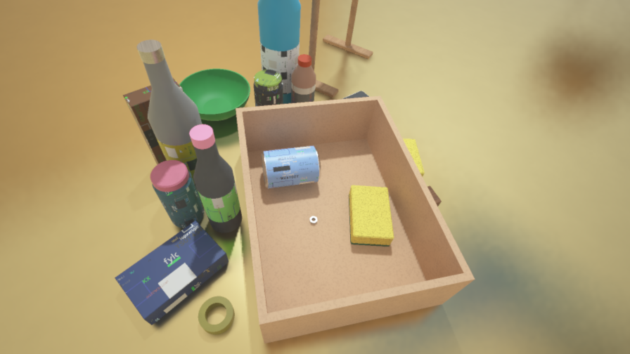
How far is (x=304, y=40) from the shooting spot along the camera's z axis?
3.336 ft

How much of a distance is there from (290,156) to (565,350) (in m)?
0.560

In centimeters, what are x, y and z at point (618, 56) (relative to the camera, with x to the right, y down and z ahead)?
(102.7, -40.8, 109.9)

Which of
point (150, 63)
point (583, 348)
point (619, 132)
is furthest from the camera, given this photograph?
point (619, 132)

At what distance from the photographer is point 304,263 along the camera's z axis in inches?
22.56

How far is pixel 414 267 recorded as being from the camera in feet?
1.912

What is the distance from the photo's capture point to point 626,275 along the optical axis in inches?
23.92

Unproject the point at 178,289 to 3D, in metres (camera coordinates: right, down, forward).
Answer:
(-0.209, 0.172, 0.498)

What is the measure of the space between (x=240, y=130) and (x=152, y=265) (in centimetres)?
26.9

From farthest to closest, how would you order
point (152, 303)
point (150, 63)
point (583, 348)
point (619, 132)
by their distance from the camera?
point (619, 132) → point (583, 348) → point (152, 303) → point (150, 63)

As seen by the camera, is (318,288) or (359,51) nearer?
(318,288)

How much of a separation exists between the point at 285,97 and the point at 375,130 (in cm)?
24.1

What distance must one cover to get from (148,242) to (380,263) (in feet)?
1.364

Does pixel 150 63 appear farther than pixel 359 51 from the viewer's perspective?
No

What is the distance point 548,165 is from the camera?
2.512 ft

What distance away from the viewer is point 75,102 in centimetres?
77.8

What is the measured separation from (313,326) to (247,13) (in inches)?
39.76

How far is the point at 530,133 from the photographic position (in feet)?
2.725

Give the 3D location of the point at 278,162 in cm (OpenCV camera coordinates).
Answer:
(-6.9, -2.7, 61.5)

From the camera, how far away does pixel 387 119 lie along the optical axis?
0.644 m

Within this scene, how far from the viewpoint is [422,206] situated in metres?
0.551

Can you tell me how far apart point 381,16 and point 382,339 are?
1049 millimetres
